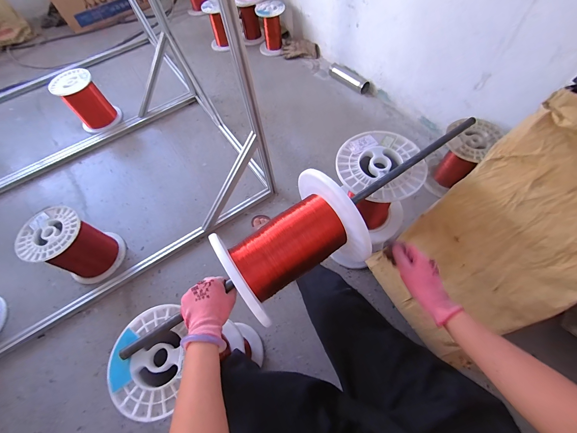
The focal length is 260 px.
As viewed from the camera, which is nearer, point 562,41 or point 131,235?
point 562,41

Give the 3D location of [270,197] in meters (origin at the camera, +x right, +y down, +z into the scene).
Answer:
(-0.076, -0.082, 1.099)

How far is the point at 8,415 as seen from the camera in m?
0.798

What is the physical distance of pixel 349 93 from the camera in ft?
4.389

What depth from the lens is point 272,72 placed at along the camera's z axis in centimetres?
151.4

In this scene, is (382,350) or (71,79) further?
(71,79)

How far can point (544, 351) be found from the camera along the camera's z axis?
31.64 inches

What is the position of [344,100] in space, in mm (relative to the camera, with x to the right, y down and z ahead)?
(286, -596, 1335)

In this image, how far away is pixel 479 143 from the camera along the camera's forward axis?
2.859 ft

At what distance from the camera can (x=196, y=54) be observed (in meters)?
1.714

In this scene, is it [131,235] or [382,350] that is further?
[131,235]

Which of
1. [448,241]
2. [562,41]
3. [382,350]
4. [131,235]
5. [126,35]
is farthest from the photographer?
[126,35]

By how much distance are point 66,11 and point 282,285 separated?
255.7 cm

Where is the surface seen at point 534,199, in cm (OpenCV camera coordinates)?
(47.6, -3.3, 50.3)

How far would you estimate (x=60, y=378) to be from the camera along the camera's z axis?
32.71 inches

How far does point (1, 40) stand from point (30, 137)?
108.0 centimetres

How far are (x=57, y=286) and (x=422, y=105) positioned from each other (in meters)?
1.642

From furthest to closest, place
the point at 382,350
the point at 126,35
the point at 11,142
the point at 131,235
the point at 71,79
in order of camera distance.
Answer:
the point at 126,35 > the point at 11,142 > the point at 71,79 > the point at 131,235 > the point at 382,350

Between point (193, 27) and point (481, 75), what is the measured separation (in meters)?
1.853

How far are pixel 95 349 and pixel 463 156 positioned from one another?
136.8 cm

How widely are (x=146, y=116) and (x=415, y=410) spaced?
1.596 m

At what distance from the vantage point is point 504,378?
0.353 metres

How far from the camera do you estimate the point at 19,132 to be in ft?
4.699
